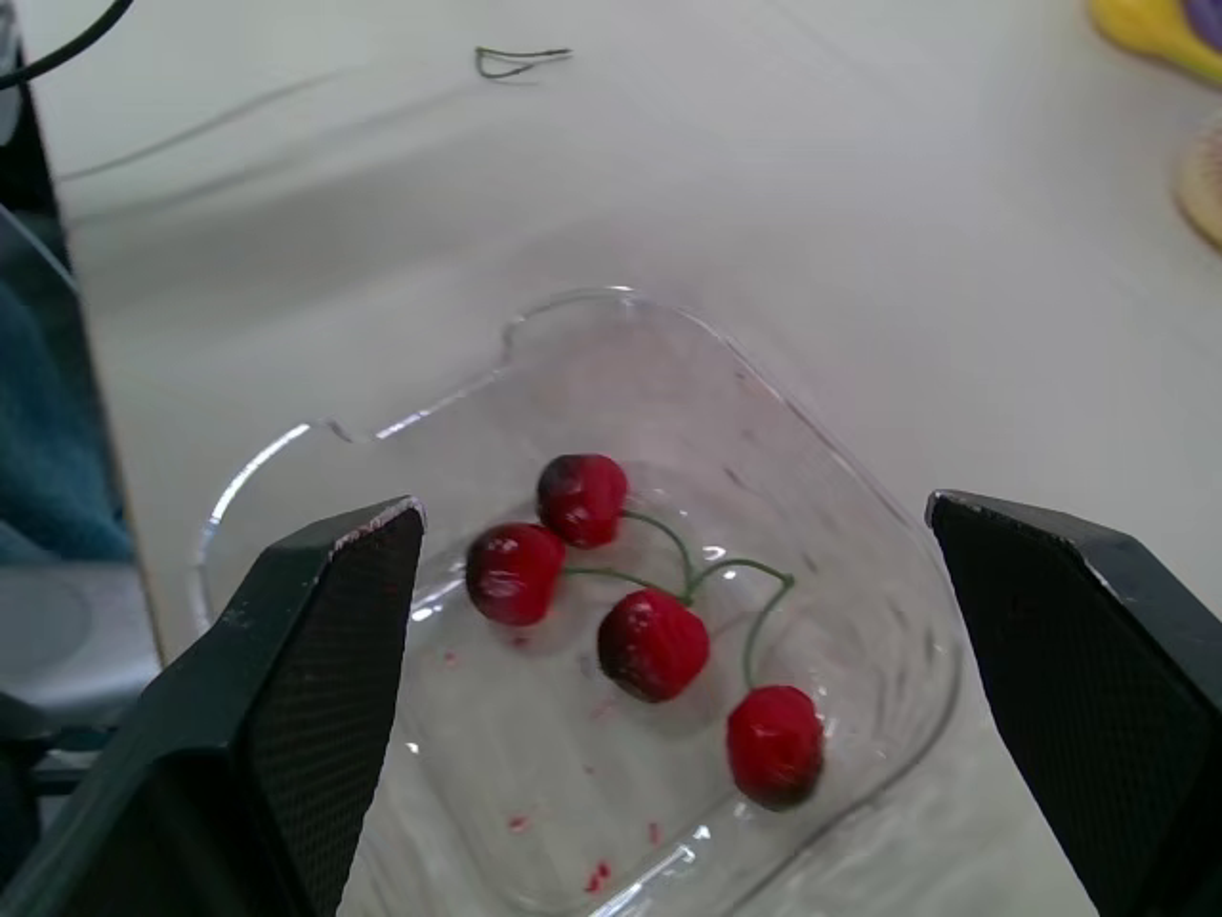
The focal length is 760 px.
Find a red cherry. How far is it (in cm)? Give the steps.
Position in the image: (652, 640)
Edge pixels: (612, 611), (690, 678)
Span in the image = sqrt((690 - 612)**2 + (678 - 611)**2) = 103 px
True span ~ 2.9 cm
Depth = focal length * true span / span in the image = 760 * 2.9 / 103 = 21.4 cm
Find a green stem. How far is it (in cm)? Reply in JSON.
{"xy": [625, 514], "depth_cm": 25.5}
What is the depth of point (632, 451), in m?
0.27
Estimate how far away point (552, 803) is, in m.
0.21
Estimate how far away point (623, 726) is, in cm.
22.2
